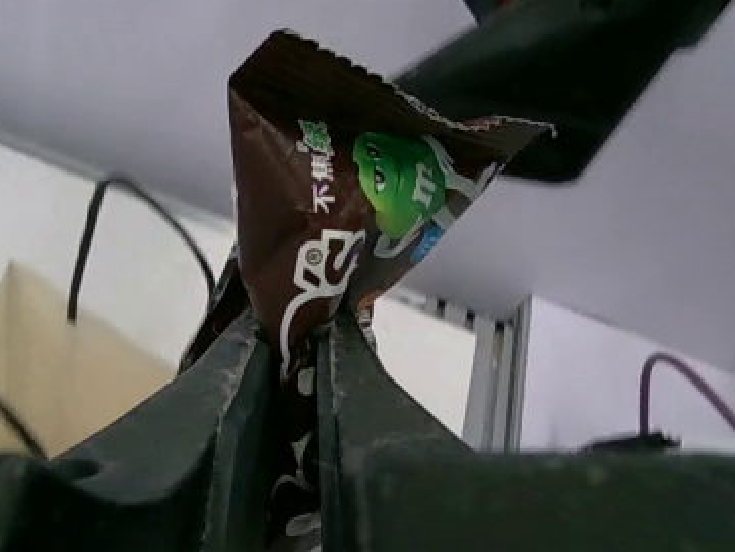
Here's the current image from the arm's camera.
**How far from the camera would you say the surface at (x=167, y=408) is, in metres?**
That's 0.095 metres.

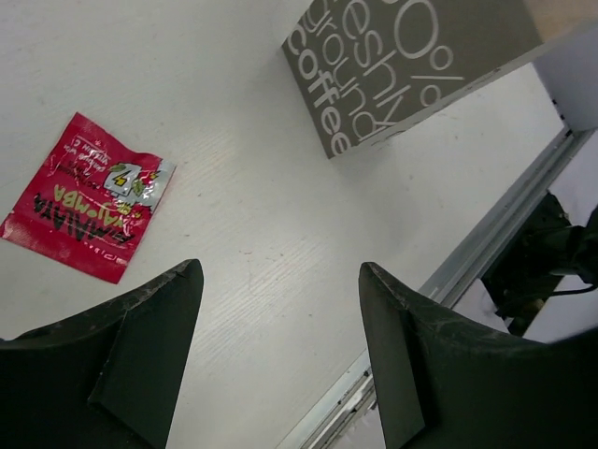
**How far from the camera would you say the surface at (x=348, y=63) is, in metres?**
That's 0.308 metres.

